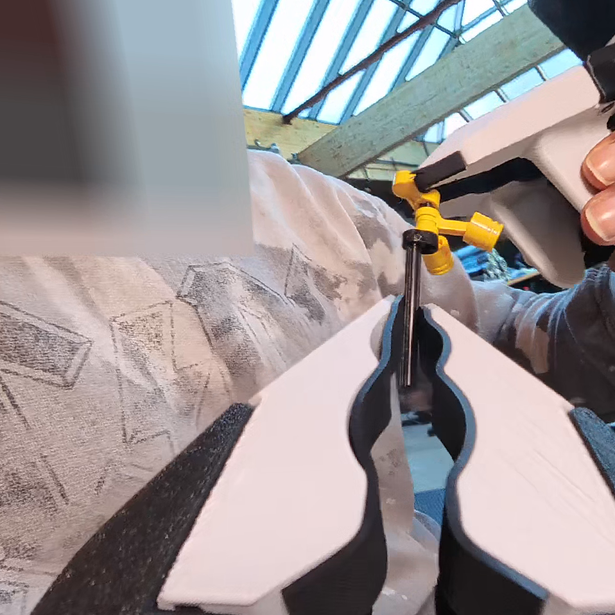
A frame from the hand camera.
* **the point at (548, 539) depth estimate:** 63 mm
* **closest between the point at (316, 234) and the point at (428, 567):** the point at (428, 567)
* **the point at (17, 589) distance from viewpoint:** 202 mm
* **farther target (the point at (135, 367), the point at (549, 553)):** the point at (135, 367)
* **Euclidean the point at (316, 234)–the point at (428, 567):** 242 mm
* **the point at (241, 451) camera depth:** 88 mm
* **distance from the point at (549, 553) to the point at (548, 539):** 2 mm
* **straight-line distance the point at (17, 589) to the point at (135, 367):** 98 mm
